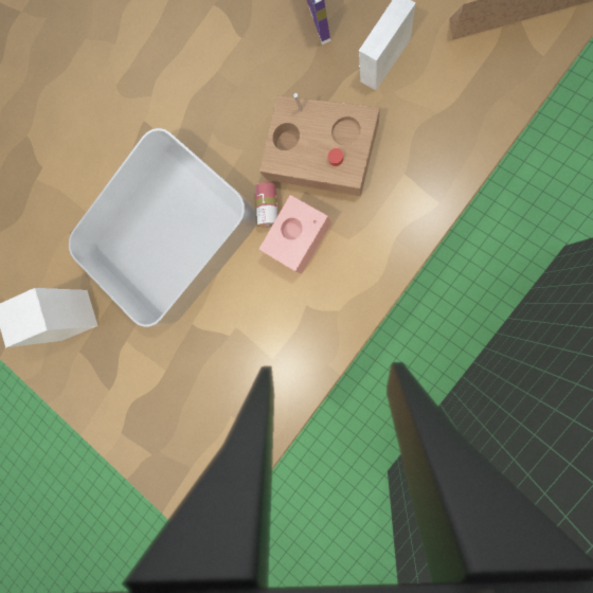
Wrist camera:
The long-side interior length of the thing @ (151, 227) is 20.1 centimetres.
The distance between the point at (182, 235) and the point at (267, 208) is 13.1 centimetres.
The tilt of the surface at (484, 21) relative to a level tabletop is 90 deg.
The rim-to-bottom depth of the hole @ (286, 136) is 1.9 centimetres.
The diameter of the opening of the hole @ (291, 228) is 2.6 centimetres.
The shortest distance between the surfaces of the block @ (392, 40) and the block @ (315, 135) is 3.6 centimetres.
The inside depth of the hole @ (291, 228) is 1.4 centimetres.
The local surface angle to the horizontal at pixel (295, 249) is 0 deg.
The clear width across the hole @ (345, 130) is 3.3 centimetres.
